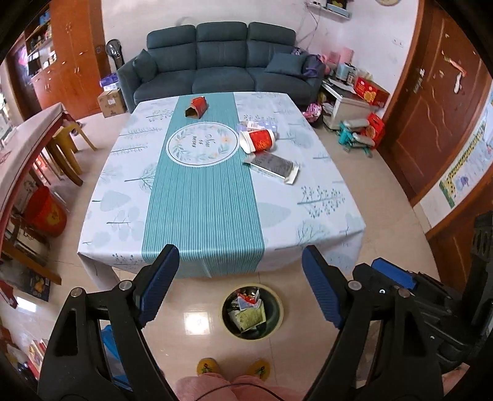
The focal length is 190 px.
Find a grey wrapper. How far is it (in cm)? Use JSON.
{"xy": [273, 165], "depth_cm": 43.7}
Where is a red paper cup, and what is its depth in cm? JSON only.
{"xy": [257, 140], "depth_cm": 46.0}
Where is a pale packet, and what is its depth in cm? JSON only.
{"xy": [257, 125], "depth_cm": 52.0}
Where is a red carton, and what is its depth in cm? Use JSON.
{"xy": [197, 106], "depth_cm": 56.8}
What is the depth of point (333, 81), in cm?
167.6
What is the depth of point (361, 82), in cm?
150.6
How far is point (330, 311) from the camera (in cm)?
6.9
